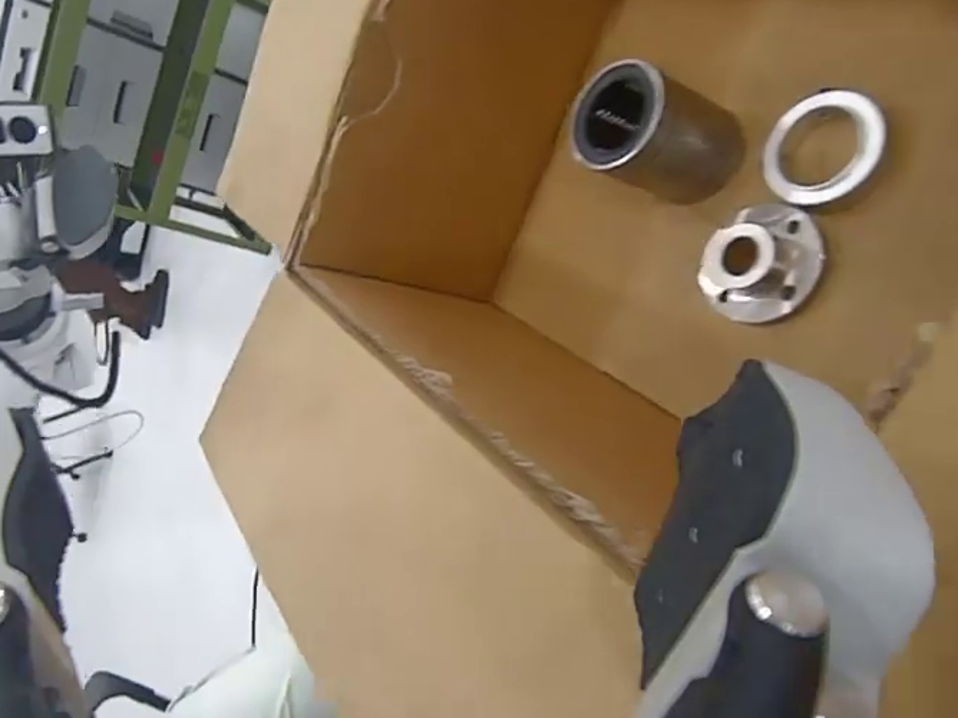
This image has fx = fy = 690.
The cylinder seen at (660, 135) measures 0.049 m across.
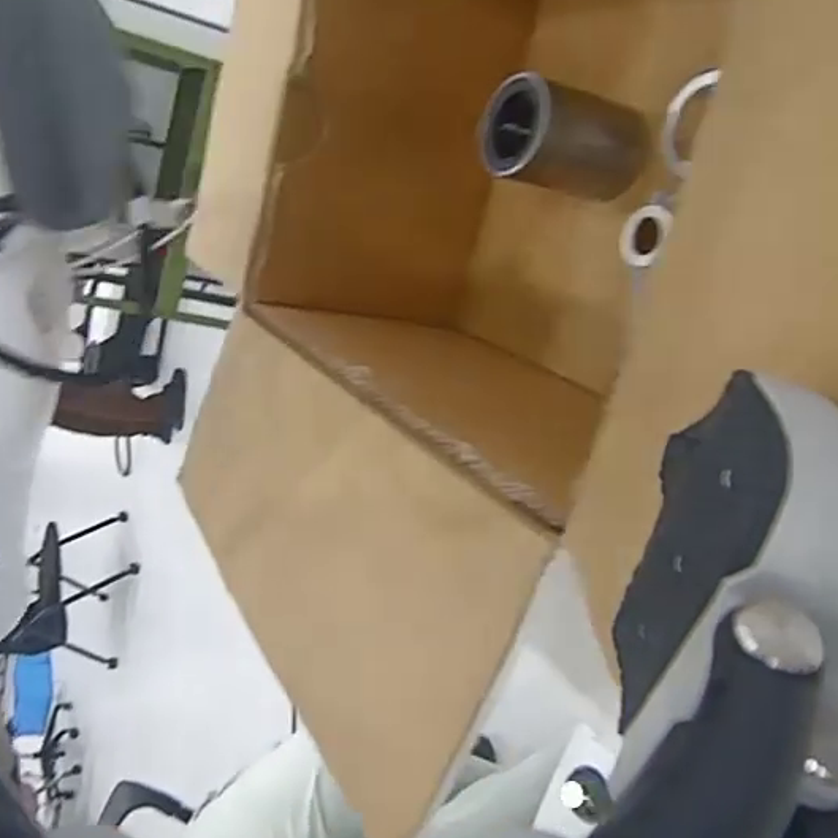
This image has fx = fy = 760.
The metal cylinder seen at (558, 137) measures 0.050 m across.
